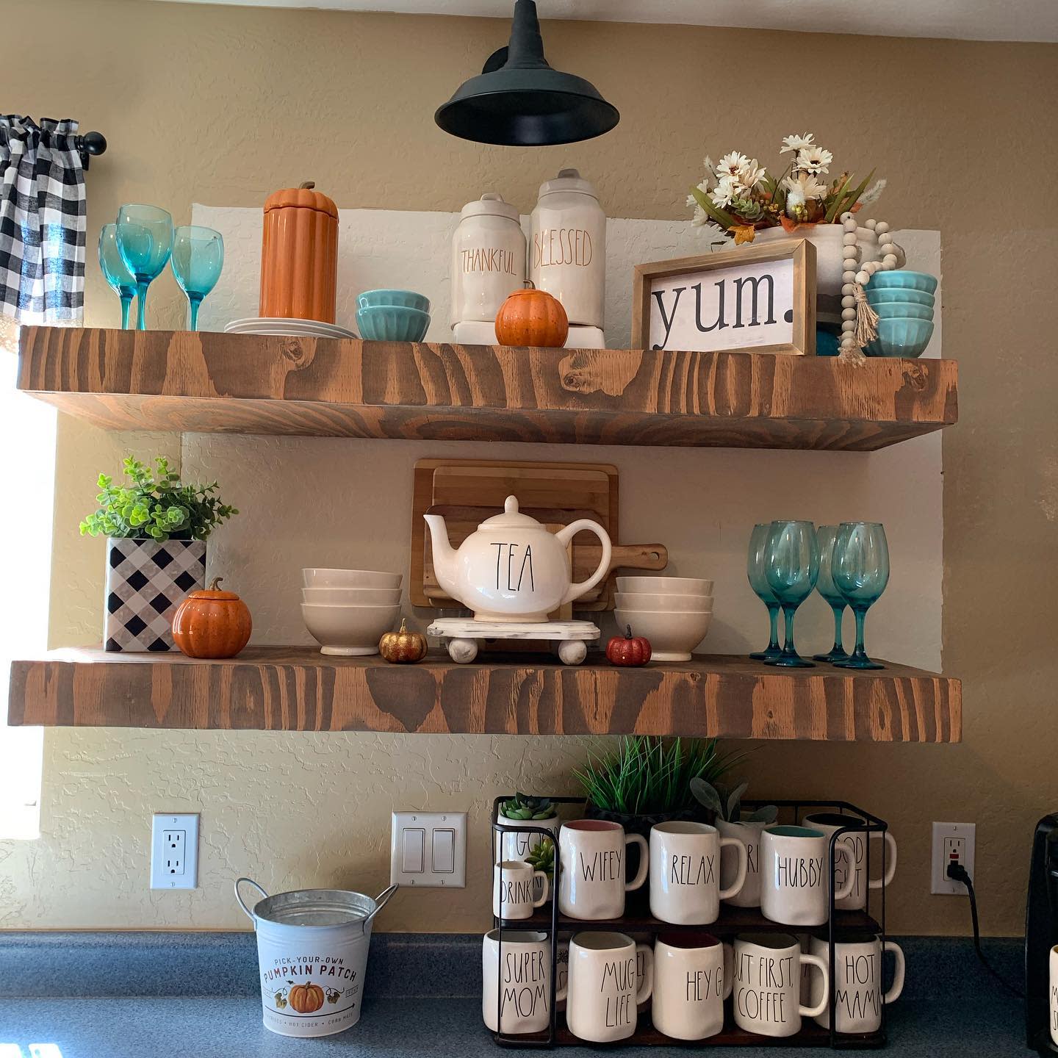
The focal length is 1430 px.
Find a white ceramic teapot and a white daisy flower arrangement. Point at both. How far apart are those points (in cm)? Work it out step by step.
White ceramic teapot: pixel (512, 566), depth ≈ 177.8 cm
White daisy flower arrangement: pixel (778, 196), depth ≈ 184.0 cm
Difference in the image plane ≈ 58.3 cm
Depth difference = 184.0 − 177.8 = 6.2 cm
Straight-line distance = √(difference in the image plane² + depth difference²) = √(58.3² + 6.2²) = 58.6 cm
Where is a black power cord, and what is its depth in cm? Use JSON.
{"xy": [968, 884], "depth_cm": 197.1}
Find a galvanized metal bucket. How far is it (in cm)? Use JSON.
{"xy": [311, 956], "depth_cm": 179.8}
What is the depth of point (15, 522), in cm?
204.5
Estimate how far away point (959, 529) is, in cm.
202.8
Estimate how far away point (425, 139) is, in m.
2.04
